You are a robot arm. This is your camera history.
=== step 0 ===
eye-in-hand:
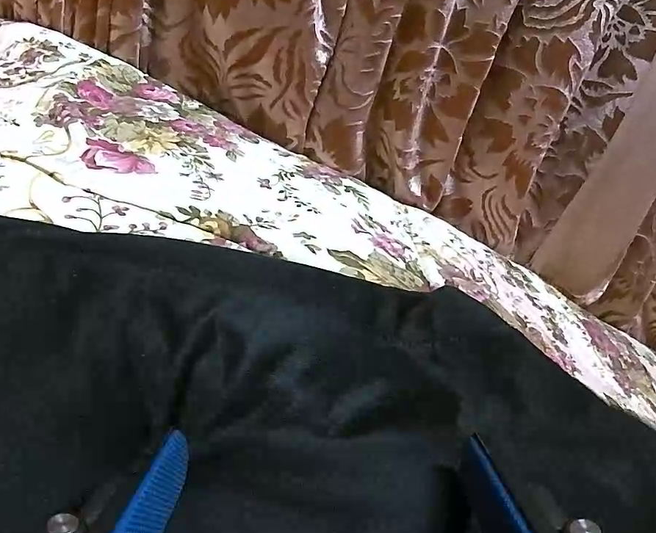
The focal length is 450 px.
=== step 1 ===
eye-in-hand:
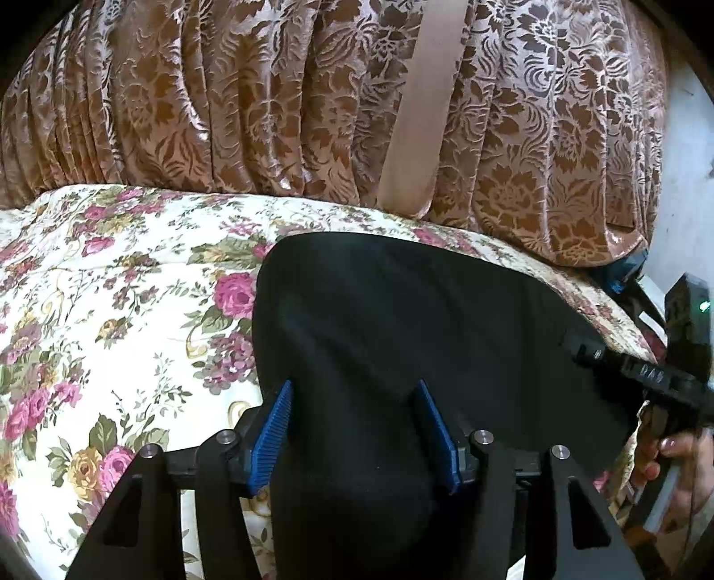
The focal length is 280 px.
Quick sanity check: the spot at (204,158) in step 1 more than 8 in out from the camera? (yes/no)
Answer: yes
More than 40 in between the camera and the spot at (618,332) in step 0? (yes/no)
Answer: no
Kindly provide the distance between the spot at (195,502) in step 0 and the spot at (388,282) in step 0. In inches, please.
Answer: 8.2 in
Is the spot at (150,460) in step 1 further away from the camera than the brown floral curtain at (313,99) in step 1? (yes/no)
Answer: no
